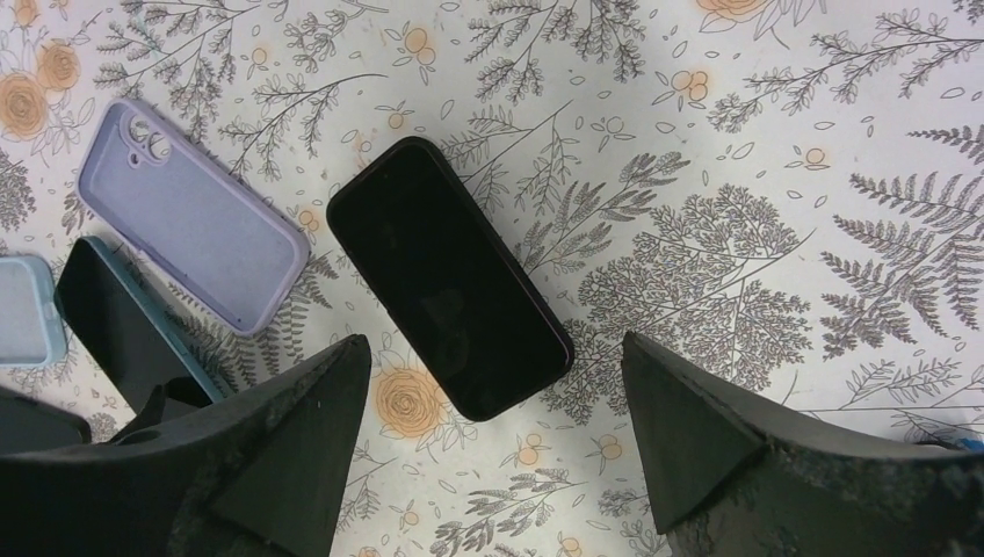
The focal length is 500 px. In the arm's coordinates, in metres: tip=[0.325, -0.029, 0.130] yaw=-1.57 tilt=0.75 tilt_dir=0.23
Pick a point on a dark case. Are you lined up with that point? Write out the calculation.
Dark case: at (447, 279)
Going straight down, the gripper lands at: (544, 283)
Error right in the picture ≈ -0.051 m
Error up in the picture ≈ 0.003 m
Picture right, in the arm's axes = (cos(yaw), sin(yaw)) = (cos(-1.57), sin(-1.57)) = (0.001, -1.000)
Picture up, in the arm's axes = (-sin(yaw), cos(yaw)) = (1.000, 0.001)
Move = error right × picture right + error up × picture up = -0.051 × (0.001, -1.000) + 0.003 × (1.000, 0.001) = (0.003, 0.051) m
New position = tip + move = (0.325, -0.029) + (0.003, 0.051) = (0.328, 0.022) m
Length of the move = √(0.003² + 0.051²) = 0.051 m
Lined up (within 0.02 m)? 0.051 ≥ 0.02, so no
